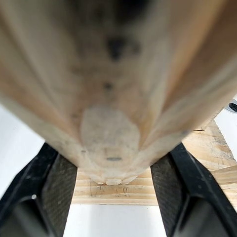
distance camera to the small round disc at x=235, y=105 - 34.6 cm
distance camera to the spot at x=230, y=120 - 31.4 cm
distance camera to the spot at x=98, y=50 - 3.4 cm
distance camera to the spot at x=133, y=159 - 6.5 cm
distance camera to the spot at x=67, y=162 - 6.7 cm
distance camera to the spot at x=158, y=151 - 6.5 cm
